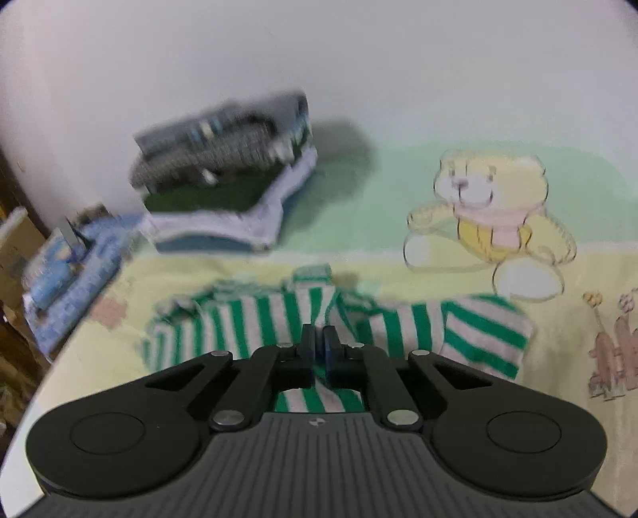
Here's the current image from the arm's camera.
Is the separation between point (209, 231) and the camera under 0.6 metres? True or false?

true

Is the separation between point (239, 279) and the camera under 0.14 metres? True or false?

false

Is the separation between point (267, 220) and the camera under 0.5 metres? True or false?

true

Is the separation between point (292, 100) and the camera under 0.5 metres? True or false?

true

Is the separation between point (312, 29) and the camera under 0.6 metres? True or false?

true

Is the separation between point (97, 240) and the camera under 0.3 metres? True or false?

false

